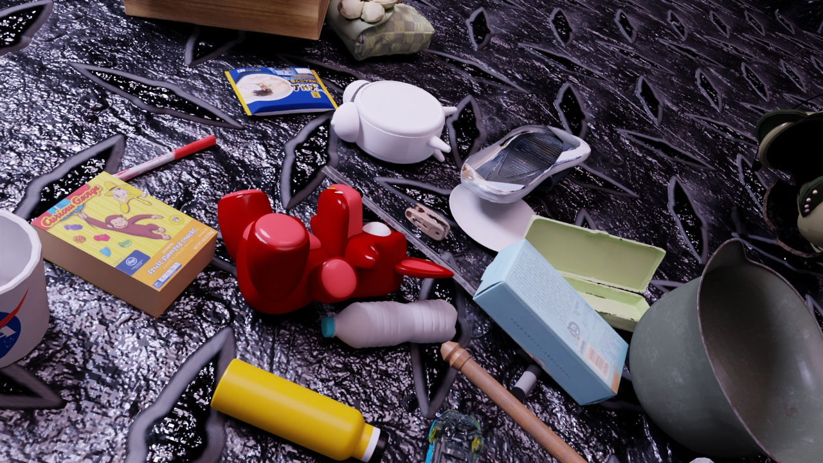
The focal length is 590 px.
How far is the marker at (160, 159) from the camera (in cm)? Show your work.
Edges: (117, 178), (215, 139)
Real size across the line of sight ≈ 11.7 cm
Apparent size = √((215 - 117)² + (178 - 139)²) = 105 px
Depth = focal length × real size / apparent size = 590 × 11.7 / 105 = 65.7 cm
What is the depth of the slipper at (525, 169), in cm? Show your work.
Edges: (469, 190), (573, 135)
Real size across the line of sight ≈ 16.9 cm
Apparent size = √((573 - 469)² + (190 - 135)²) = 118 px
Depth = focal length × real size / apparent size = 590 × 16.9 / 118 = 84.5 cm
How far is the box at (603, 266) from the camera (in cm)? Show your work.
Edges: (524, 234), (653, 275)
Real size across the line of sight ≈ 16.2 cm
Apparent size = √((653 - 524)² + (275 - 234)²) = 135 px
Depth = focal length × real size / apparent size = 590 × 16.2 / 135 = 70.8 cm
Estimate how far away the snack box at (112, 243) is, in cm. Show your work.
Edges: (55, 205), (195, 278)
Real size across the line of sight ≈ 14.7 cm
Apparent size = √((195 - 55)² + (278 - 205)²) = 158 px
Depth = focal length × real size / apparent size = 590 × 14.7 / 158 = 54.9 cm
